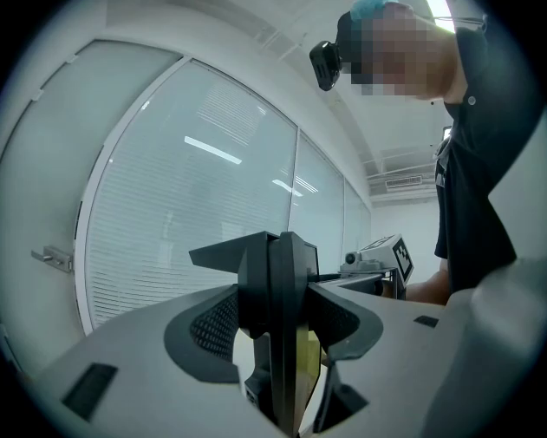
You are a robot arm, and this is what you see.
How far off is point [176, 227] from whoever took this picture? Answer in a sentence. Answer: The depth is 51.1 centimetres.
How far off is point [335, 136] from whoever took this picture? Answer in a sentence. Answer: The depth is 170.5 centimetres.
How far off is point [180, 160] from whoever took this picture? Answer in a sentence. Answer: The depth is 52.3 centimetres.
How far off is point [213, 271] from whoever took this picture? Answer in a sentence. Answer: The depth is 60.6 centimetres.
How far off is point [323, 144] from whoever took this picture? Answer in a sentence. Answer: The depth is 139.4 centimetres.
